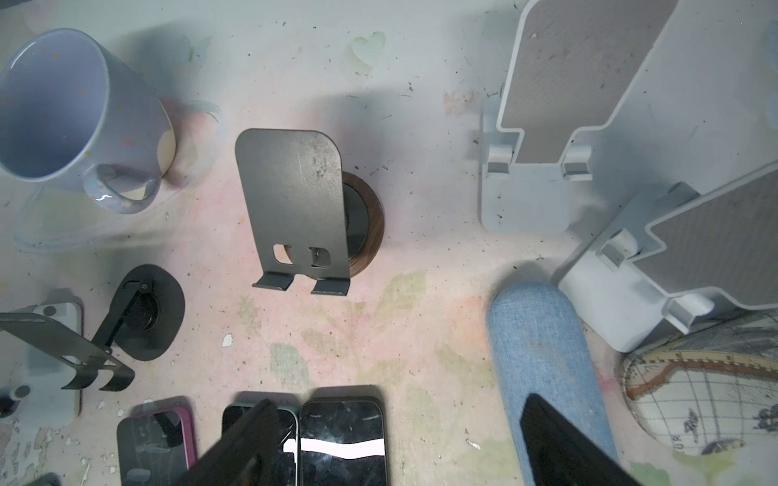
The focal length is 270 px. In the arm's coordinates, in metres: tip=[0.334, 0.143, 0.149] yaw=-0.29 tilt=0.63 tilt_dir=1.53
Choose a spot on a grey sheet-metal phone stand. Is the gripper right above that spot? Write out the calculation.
Grey sheet-metal phone stand: pixel (287, 160)
Spot straight below the gripper: (422, 343)
Gap right in the picture ~ -0.070 m
Gap up in the picture ~ 0.111 m
Picture right, in the arm's axes = (cos(yaw), sin(yaw)) = (cos(-0.29), sin(-0.29)) = (0.958, -0.286)
Picture up, in the arm's axes = (-sin(yaw), cos(yaw)) = (0.286, 0.958)
Move = gap right * picture right + gap up * picture up = -0.070 * (0.958, -0.286) + 0.111 * (0.286, 0.958) = (-0.035, 0.126) m
New position = tip + move = (0.334, 0.143) + (-0.035, 0.126) = (0.299, 0.269) m
Distance to move = sqrt((-0.035)**2 + 0.126**2) = 0.131 m
Lined up (within 0.02 m)? 0.131 >= 0.02, so no
